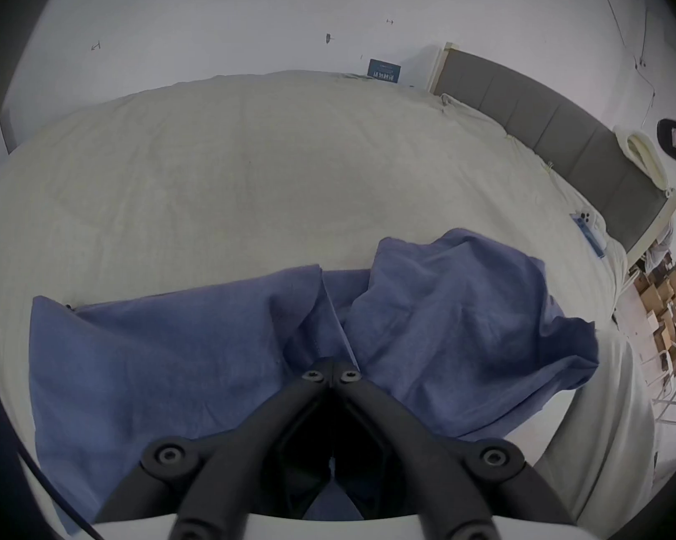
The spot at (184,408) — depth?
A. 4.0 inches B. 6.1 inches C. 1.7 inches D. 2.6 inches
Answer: A
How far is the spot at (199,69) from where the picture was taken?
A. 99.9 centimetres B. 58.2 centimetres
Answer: B
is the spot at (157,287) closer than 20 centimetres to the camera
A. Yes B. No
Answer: A
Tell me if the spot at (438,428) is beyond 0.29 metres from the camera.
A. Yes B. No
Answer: B
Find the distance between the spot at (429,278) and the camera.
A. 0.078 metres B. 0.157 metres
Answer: B
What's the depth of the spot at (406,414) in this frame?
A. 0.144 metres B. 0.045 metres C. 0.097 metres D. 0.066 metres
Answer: D
